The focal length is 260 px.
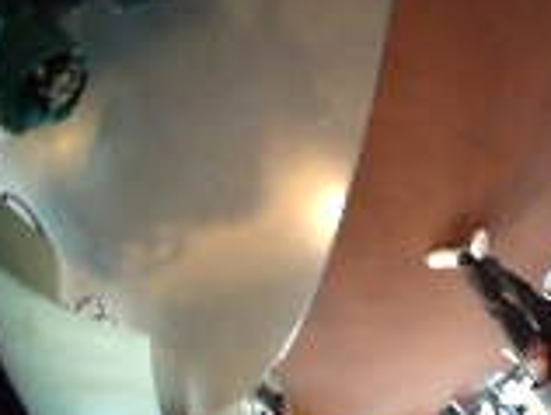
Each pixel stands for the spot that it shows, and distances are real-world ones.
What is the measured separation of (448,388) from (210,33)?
3.821 m

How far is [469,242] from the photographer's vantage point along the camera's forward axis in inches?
45.88

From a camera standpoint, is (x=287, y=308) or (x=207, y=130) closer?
(x=207, y=130)

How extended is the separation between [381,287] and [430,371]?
5.213ft

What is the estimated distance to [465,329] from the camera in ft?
5.597

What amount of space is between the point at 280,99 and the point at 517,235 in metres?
1.850

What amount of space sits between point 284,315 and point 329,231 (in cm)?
6.6

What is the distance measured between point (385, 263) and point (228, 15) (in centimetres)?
127.7

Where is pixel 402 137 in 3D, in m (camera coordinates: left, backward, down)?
(-0.443, -0.858, -0.253)

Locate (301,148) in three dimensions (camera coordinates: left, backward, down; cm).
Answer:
(-1.0, -10.9, -2.4)

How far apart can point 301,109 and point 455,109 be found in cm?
99.4

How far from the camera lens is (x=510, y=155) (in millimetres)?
877

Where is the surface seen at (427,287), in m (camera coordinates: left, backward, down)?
(-0.806, -1.330, 0.501)

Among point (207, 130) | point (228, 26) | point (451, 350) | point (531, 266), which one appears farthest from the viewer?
point (451, 350)

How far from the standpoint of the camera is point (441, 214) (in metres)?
1.053

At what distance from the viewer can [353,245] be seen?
1.126 meters

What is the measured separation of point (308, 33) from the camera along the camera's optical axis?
85 millimetres

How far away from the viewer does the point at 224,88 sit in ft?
0.324

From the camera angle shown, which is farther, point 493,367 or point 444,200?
point 493,367

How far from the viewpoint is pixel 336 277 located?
4.020ft

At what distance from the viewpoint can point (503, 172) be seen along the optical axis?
93.2 centimetres

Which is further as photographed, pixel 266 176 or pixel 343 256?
pixel 343 256

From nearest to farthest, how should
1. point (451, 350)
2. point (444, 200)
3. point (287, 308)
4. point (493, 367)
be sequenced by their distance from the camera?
point (287, 308)
point (444, 200)
point (451, 350)
point (493, 367)
